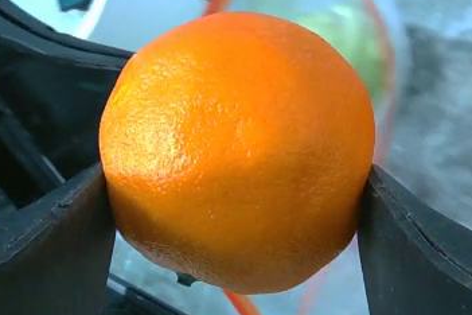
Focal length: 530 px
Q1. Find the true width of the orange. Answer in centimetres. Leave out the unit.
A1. 6.5

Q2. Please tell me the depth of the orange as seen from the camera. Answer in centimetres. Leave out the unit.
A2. 11.5

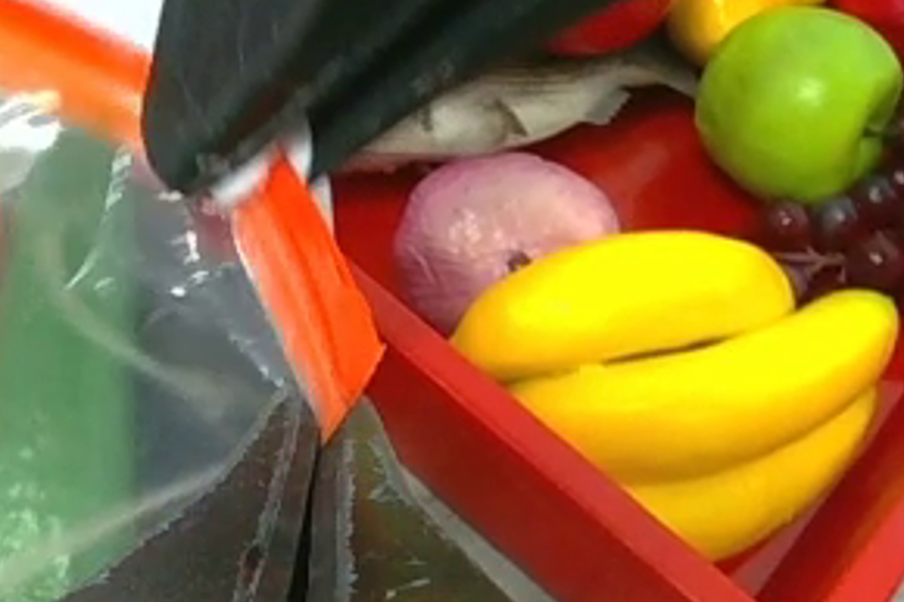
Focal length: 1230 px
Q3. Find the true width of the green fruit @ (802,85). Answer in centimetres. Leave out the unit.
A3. 7.0

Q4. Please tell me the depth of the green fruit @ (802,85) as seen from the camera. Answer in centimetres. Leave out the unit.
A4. 45.9

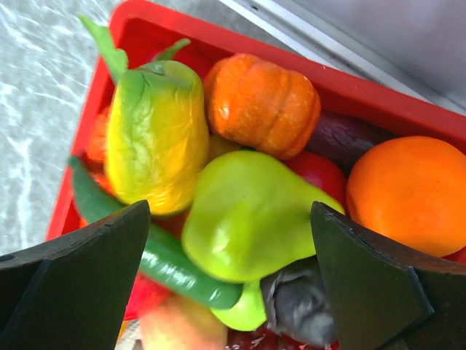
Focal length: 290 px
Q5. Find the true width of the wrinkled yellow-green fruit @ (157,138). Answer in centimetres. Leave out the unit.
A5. 5.7

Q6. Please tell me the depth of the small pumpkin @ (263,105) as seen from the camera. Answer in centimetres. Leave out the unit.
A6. 16.2

